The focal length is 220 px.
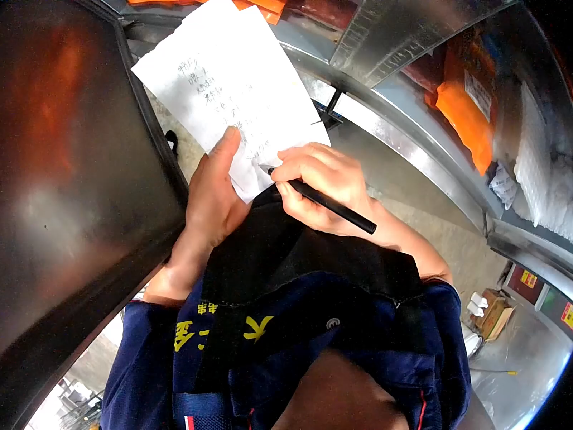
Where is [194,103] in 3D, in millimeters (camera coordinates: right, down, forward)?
(-81, -102, 169)

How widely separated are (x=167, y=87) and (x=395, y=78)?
0.381 meters

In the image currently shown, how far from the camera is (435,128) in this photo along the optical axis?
0.335 meters

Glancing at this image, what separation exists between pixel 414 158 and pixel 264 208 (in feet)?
1.134

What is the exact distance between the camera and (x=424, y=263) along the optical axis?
0.846 ft

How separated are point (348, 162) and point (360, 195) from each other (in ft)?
0.107

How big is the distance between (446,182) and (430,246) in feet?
0.761

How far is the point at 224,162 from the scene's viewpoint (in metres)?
0.193

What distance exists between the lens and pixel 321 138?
0.224 m

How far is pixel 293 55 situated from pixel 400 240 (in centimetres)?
35.4

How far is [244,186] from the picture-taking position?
0.745 ft

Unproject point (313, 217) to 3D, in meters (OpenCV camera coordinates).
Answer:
(0.025, 0.002, 0.205)

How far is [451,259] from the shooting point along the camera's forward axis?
1491 mm

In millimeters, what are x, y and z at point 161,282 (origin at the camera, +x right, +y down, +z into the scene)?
(-157, 88, 239)

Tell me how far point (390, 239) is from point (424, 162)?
0.270 m

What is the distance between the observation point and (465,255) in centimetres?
164.5

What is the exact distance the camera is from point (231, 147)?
193 mm

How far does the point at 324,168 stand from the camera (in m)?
0.179
